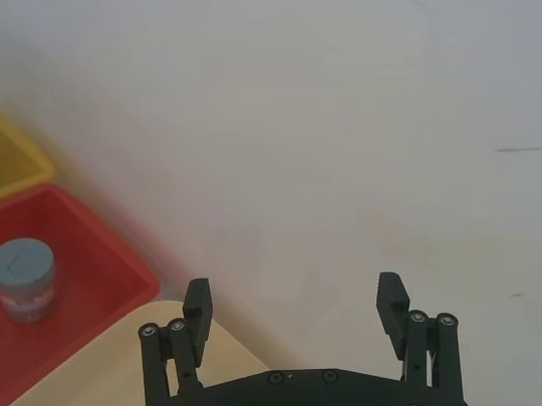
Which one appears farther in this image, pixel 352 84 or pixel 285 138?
pixel 285 138

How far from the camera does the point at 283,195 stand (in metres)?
0.29

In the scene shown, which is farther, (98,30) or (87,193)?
(87,193)

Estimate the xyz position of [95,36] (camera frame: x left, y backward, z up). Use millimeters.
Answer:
(151, -345, 144)

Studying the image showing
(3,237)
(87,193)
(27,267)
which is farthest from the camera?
(87,193)

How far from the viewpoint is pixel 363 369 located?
316mm

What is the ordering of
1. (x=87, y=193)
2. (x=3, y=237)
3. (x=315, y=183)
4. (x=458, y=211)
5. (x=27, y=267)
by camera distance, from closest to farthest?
1. (x=458, y=211)
2. (x=315, y=183)
3. (x=27, y=267)
4. (x=3, y=237)
5. (x=87, y=193)

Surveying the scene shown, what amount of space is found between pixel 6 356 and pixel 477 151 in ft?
1.36

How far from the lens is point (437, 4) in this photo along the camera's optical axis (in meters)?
0.18

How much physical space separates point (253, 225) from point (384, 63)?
6.59 inches

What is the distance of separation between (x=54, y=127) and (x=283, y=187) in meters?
0.32

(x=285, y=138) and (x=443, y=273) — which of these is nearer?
(x=443, y=273)

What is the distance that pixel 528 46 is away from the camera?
6.44 inches

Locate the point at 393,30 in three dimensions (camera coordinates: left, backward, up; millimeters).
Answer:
(-61, -196, 86)

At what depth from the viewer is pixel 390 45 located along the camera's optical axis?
20.0cm

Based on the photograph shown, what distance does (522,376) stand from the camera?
0.23 metres

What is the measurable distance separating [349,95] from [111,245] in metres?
0.28

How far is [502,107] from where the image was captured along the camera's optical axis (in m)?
0.18

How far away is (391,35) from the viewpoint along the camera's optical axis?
0.20 meters

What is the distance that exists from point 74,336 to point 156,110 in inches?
9.20

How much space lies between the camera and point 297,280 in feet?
1.05

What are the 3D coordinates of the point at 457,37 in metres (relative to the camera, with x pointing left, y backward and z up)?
(-0.085, -0.179, 0.076)

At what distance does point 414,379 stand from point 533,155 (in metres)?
0.12
